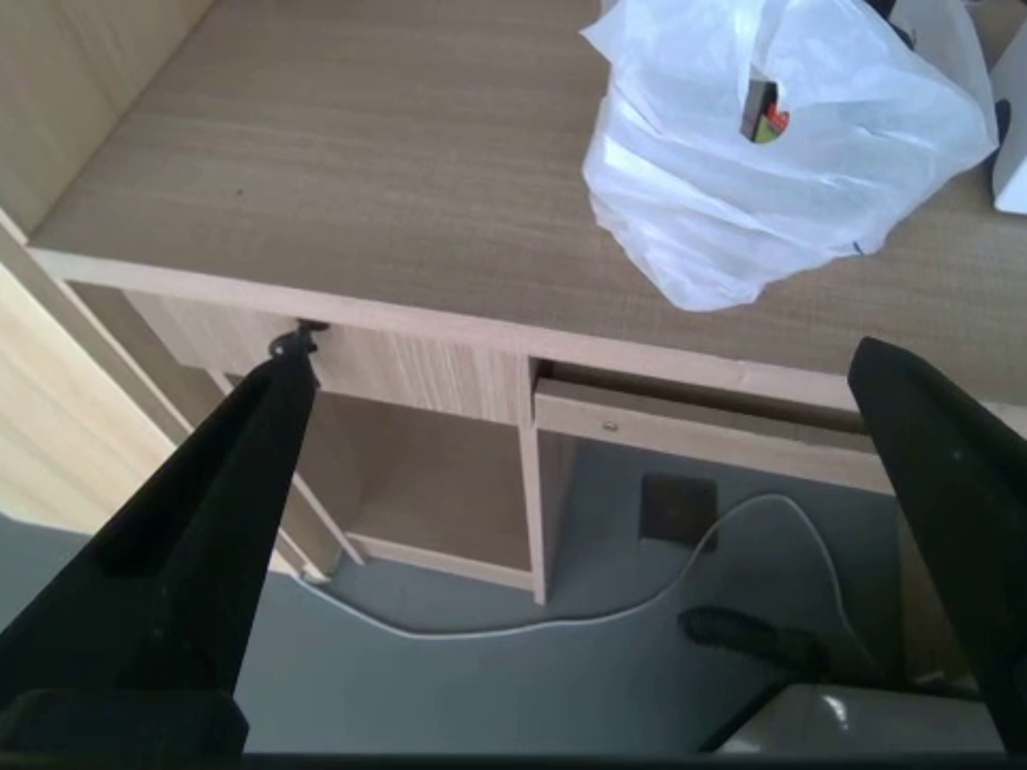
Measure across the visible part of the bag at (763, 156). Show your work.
Actual size ≈ 19.5 cm
Edges: (587, 156), (989, 156)
Size in the image = 989 − 587 = 402 px
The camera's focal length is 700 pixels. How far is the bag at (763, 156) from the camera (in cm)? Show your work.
Depth = focal length × actual size / size in the image = 700 × 19.5 / 402 = 34.0 cm
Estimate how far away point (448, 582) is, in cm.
102.4
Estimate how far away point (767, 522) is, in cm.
104.2
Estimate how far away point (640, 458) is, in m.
1.11
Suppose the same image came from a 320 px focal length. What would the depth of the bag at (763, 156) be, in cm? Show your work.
Depth = focal length × actual size / size in the image = 320 × 19.5 / 402 = 15.5 cm
